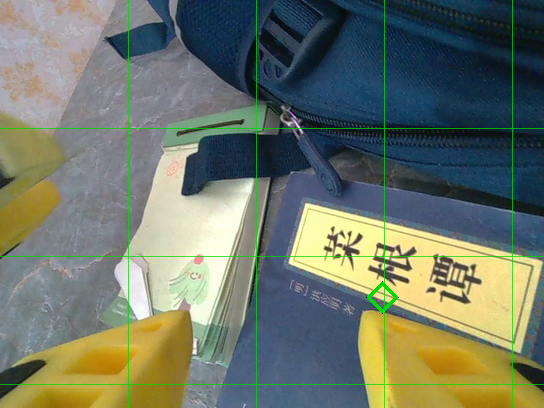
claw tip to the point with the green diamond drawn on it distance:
6 cm
